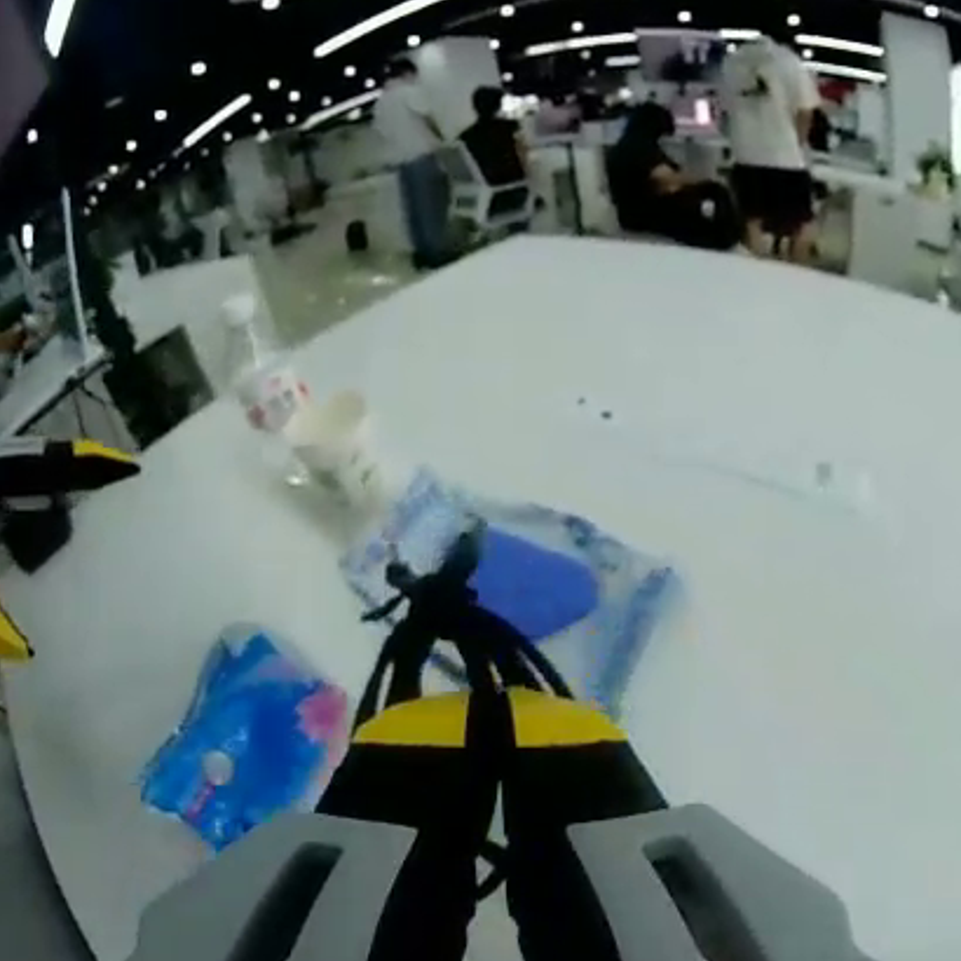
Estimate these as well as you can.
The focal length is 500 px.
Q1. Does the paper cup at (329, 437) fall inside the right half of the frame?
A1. no

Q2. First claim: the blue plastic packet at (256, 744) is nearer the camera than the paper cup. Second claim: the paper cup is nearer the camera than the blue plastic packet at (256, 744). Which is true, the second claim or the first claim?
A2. the first claim

